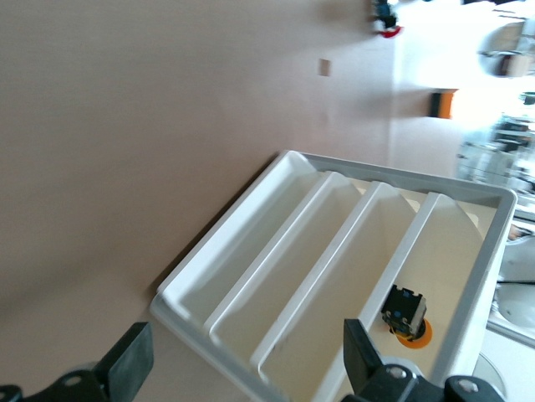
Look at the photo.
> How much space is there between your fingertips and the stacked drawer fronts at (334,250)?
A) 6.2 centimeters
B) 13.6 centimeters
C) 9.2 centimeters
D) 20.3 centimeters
D
